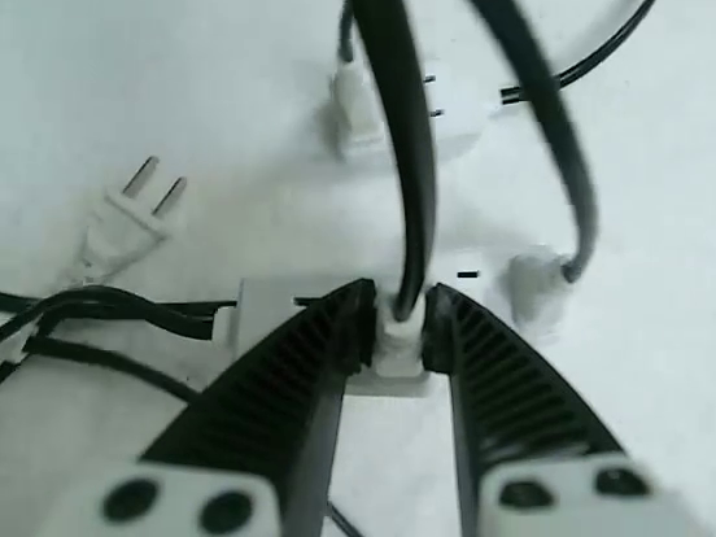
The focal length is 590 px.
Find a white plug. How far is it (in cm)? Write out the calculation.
Pixel: (127, 228)
Edge pixels: (100, 201), (144, 256)
Apparent size = sqrt((144 - 100)^2 + (256 - 201)^2) = 70 px
Real size ≈ 2.2 cm
Depth = focal length * real size / apparent size = 590 * 2.2 / 70 = 18.5 cm
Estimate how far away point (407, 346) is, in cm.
12.5
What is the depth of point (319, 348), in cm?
11.2
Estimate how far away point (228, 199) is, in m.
0.203
